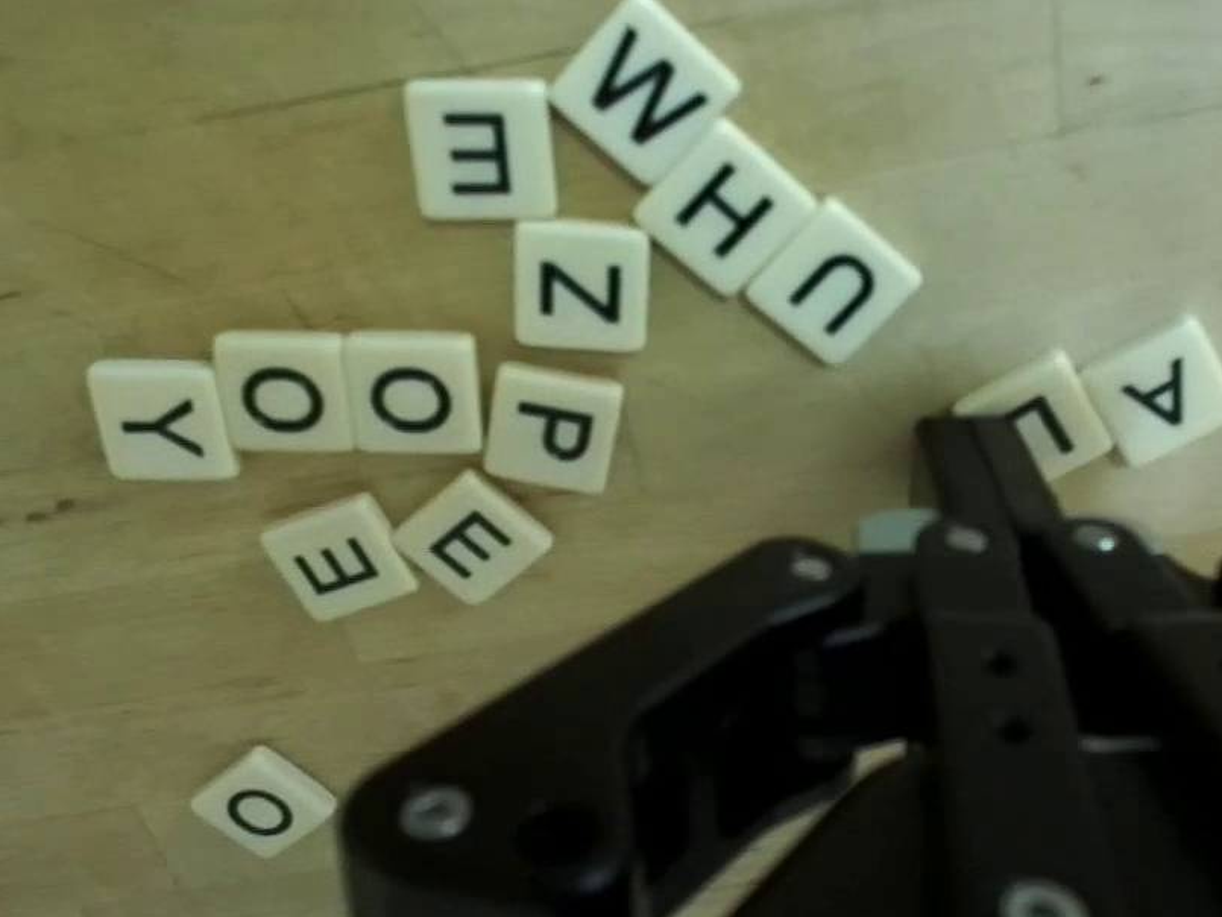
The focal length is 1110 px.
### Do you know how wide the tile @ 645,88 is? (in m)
approx. 0.019 m

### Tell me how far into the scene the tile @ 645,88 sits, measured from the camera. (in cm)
approx. 14.5 cm

